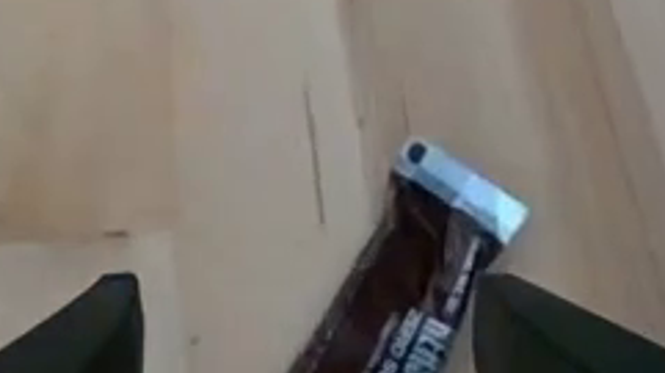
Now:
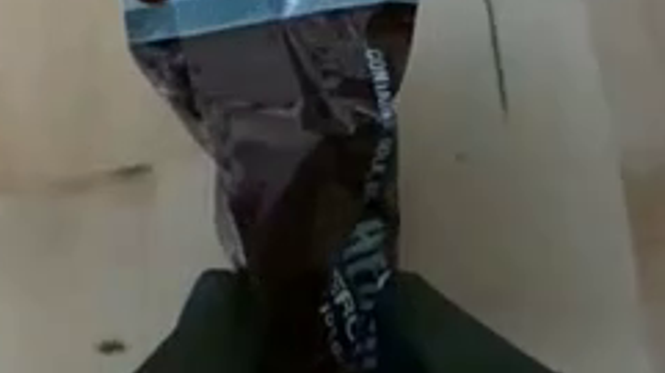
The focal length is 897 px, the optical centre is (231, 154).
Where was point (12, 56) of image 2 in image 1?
[56, 164]
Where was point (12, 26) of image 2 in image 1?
[59, 148]
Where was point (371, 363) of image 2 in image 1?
on the gripper
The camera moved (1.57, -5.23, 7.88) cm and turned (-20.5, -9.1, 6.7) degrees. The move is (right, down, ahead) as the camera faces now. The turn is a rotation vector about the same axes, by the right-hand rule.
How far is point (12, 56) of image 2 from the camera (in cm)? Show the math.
Same point in image 1: (56, 164)
Lens distortion: small
Without the rotation = (56, 164) rotated by (20.5, 9.1, -6.7) degrees = (179, -154)
Shift in y = -154 - 56 = -210 px
Pixels from centre = -154 - 154 = -308 px
Depth = (focal length · move down - pixels from centre · move ahead) / shift = (897 · (-5.23) - (-308) · 7.88) / (-210) = (-4691.31 - (-2427.04)) / (-210) = -2264.27 / (-210) = 10.8 cm
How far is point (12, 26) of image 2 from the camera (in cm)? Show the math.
Same point in image 1: (59, 148)
Lens distortion: small
Without the rotation = (59, 148) rotated by (20.5, 9.1, -6.7) degrees = (179, -172)
Shift in y = -172 - 26 = -198 px
Pixels from centre = -172 - 154 = -326 px
Depth = (focal length · move down - pixels from centre · move ahead) / shift = (897 · (-5.23) - (-326) · 7.88) / (-198) = (-4691.31 - (-2568.88)) / (-198) = -2122.43 / (-198) = 10.7 cm
